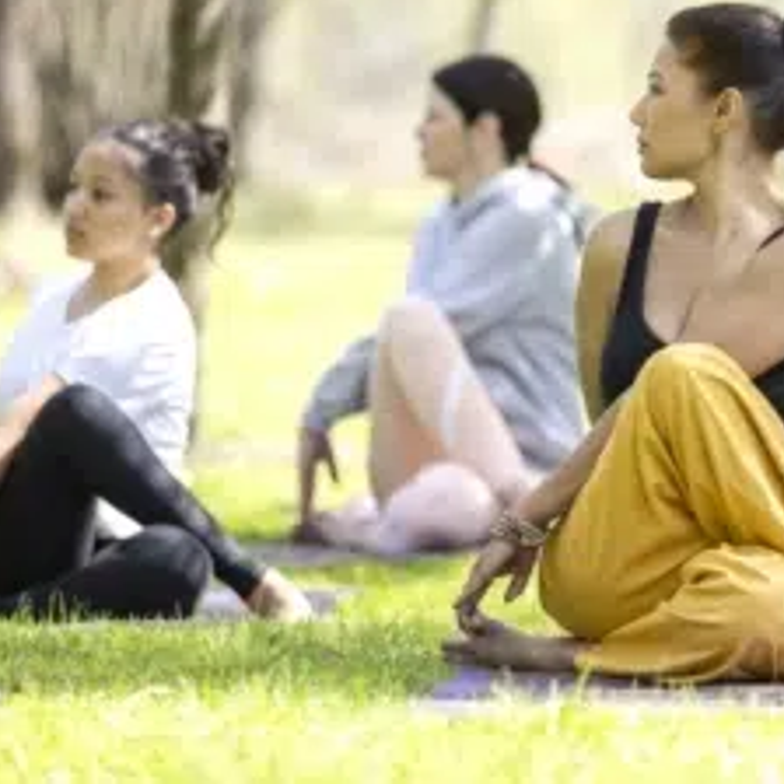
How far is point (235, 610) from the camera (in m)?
17.672
